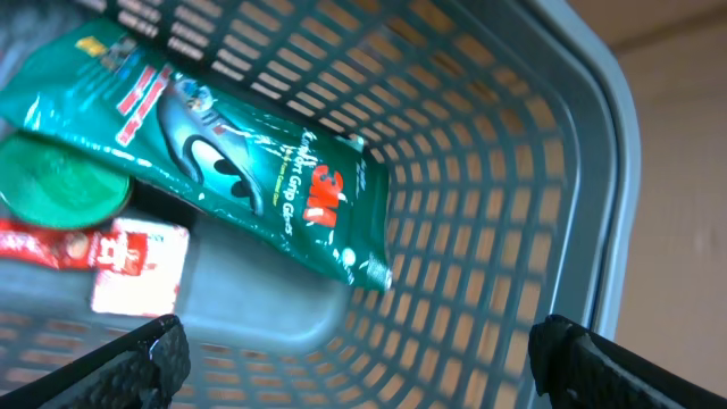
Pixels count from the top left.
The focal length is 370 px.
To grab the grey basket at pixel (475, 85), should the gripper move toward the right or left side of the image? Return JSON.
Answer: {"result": "right"}
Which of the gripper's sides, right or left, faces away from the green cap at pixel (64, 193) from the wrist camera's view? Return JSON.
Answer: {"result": "right"}
